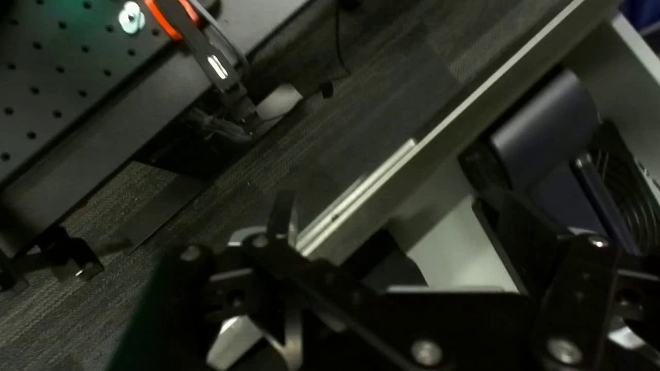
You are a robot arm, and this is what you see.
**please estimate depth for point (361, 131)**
about 112.7 cm

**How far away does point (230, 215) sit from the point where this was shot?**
about 107.7 cm

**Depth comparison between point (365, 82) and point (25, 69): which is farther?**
point (365, 82)

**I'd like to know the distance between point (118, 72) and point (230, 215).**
about 80.4 cm

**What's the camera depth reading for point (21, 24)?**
about 29.0 cm

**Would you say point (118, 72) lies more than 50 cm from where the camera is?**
no

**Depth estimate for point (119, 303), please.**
about 107.5 cm

